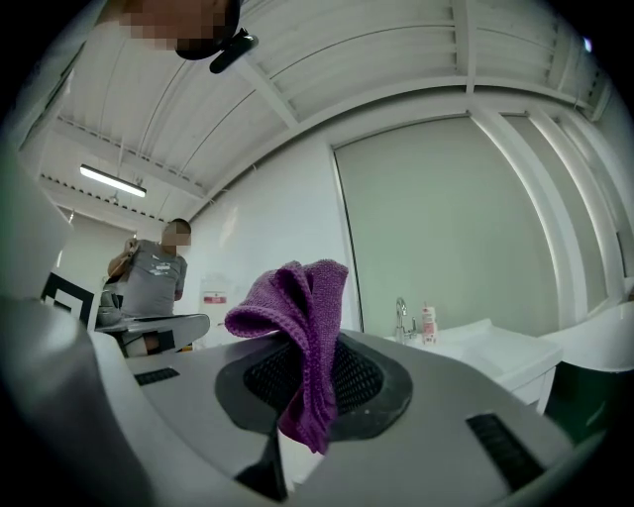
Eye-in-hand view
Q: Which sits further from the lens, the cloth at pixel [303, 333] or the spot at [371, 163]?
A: the spot at [371, 163]
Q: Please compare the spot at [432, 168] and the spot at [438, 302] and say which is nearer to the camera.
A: the spot at [438, 302]
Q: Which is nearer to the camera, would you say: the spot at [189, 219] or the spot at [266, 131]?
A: the spot at [266, 131]
